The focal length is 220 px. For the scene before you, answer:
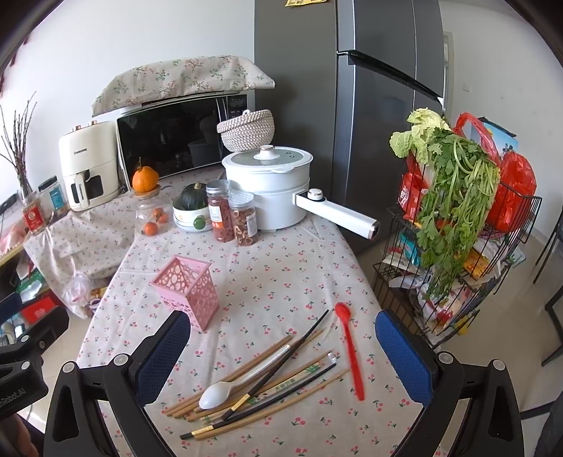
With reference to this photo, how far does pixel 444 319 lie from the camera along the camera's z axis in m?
0.35

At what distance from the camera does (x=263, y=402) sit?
22.9 cm

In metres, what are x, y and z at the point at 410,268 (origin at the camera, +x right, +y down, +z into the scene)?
(0.308, 0.090, 0.460)

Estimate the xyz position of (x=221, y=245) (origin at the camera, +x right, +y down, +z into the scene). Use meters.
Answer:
(-0.148, 0.042, 0.539)

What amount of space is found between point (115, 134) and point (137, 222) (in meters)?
0.38

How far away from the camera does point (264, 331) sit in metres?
0.34

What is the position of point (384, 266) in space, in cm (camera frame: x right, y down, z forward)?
(28.9, 10.3, 57.2)

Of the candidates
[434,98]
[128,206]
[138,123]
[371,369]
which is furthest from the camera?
[434,98]

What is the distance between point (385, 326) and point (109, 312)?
502 millimetres

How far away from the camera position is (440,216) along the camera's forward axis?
0.939 ft

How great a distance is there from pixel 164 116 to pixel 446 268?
2.648 ft

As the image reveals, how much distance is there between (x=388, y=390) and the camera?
22.3 centimetres

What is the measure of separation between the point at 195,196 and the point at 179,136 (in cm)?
24.4

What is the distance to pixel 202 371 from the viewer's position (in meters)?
0.27

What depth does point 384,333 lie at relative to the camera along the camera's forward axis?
0.09 m

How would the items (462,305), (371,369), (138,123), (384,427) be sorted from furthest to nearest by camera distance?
(138,123) → (462,305) → (371,369) → (384,427)

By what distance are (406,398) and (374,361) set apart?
0.08 meters

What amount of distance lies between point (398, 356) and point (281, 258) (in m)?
0.43

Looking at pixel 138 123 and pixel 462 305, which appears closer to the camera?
pixel 462 305

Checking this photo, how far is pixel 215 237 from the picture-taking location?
557 millimetres

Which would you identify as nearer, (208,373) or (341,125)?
(208,373)

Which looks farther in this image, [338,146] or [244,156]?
[338,146]

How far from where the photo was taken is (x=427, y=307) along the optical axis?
1.313 feet
